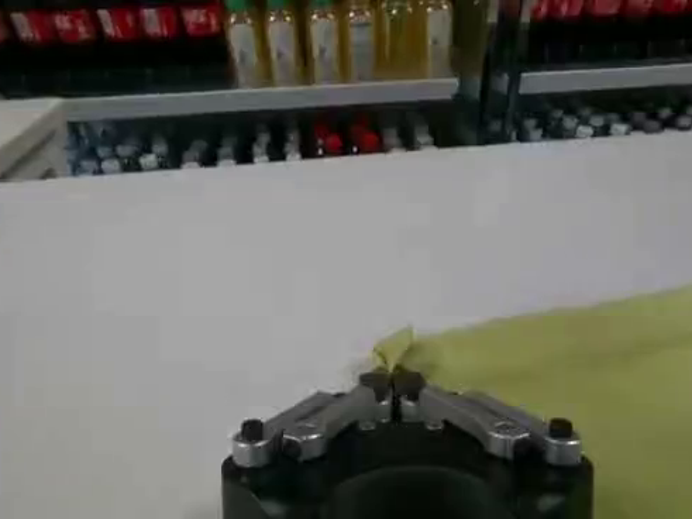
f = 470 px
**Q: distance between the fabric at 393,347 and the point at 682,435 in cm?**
Approximately 13.1 cm.

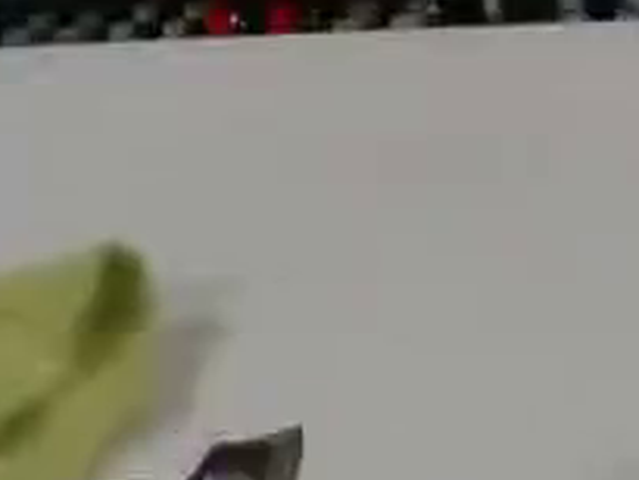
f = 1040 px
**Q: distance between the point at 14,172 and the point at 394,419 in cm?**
Approximately 28.5 cm.

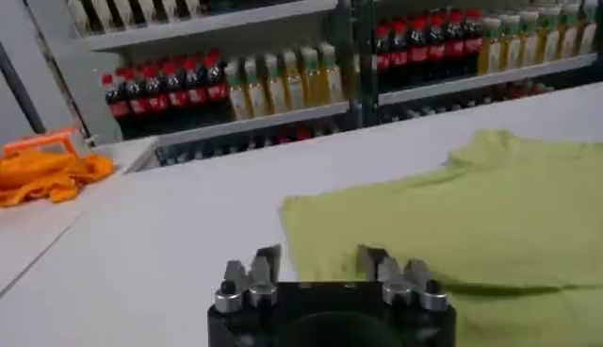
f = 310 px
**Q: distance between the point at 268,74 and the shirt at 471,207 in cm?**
Approximately 91.2 cm.

